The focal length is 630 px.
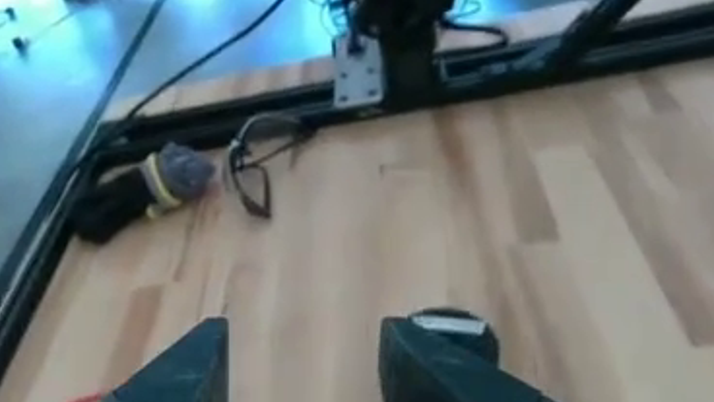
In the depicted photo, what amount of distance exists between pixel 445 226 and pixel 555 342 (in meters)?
0.144

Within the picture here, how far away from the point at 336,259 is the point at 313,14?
309.8 cm

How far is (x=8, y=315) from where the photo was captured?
0.518m

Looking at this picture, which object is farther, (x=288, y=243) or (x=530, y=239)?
(x=288, y=243)

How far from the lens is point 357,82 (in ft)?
2.364

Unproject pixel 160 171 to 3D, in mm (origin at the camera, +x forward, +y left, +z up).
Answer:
(607, 196, 29)

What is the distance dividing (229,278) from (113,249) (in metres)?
0.148

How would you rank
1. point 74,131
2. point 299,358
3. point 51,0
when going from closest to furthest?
point 299,358, point 74,131, point 51,0

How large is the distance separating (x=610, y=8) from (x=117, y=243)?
0.524 m

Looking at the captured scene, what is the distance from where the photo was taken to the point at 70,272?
0.579 metres

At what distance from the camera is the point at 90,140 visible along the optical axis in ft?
2.457

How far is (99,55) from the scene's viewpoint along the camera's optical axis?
12.092 feet

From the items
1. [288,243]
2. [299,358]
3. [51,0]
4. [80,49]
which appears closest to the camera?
[299,358]

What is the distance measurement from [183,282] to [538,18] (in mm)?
525

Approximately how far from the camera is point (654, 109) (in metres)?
0.617

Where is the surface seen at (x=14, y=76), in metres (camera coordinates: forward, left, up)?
(3.741, 2.160, 0.796)

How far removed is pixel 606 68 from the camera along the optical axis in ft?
2.210

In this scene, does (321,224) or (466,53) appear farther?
(466,53)

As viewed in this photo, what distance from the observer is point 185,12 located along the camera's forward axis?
394.9 cm

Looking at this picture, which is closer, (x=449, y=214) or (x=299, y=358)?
(x=299, y=358)

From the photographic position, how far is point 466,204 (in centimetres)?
55.5

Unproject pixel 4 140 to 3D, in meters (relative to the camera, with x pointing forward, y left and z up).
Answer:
(3.008, 1.801, 0.317)
